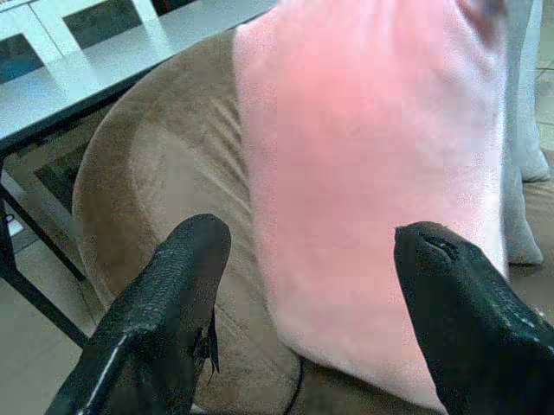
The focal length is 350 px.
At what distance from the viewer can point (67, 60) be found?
3.187 ft

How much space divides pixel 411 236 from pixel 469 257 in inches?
0.77

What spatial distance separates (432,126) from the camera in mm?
265

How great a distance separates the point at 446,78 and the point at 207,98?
1.356 ft

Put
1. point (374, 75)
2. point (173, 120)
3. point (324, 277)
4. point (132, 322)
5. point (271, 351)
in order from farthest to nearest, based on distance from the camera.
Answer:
point (173, 120), point (271, 351), point (324, 277), point (374, 75), point (132, 322)

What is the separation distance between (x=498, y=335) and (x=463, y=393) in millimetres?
16

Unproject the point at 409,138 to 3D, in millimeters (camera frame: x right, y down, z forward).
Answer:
(99, -53, 271)

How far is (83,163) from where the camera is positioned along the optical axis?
18.90 inches

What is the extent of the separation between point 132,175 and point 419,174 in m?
0.342

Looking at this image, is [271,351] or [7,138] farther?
[7,138]

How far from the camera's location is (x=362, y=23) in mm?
269

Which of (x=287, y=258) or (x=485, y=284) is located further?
(x=287, y=258)

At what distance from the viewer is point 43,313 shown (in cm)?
74.0

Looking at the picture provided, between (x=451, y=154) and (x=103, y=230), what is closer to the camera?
(x=451, y=154)

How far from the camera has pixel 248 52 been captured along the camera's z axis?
33.2 cm

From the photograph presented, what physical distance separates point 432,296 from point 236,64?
31.9 cm

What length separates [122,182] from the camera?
437 millimetres

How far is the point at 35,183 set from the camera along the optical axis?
3.748ft

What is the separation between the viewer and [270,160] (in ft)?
1.123

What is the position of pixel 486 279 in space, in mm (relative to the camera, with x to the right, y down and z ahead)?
(40, 14, 68)

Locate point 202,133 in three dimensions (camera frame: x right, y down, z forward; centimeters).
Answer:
(-12.2, -11.7, 55.3)

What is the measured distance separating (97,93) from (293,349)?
53.7cm

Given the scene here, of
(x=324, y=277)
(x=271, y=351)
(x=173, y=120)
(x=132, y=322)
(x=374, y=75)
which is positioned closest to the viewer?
(x=132, y=322)
